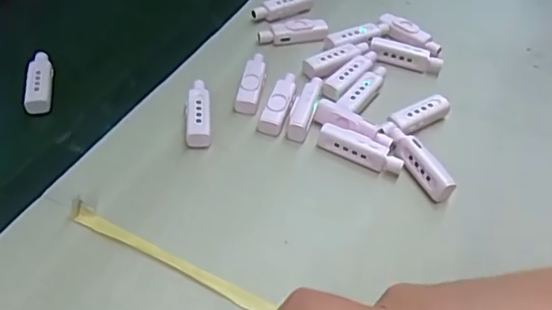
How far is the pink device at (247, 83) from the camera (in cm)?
39.9
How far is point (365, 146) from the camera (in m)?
0.352
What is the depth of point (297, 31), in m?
0.438
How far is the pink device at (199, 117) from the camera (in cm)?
37.6
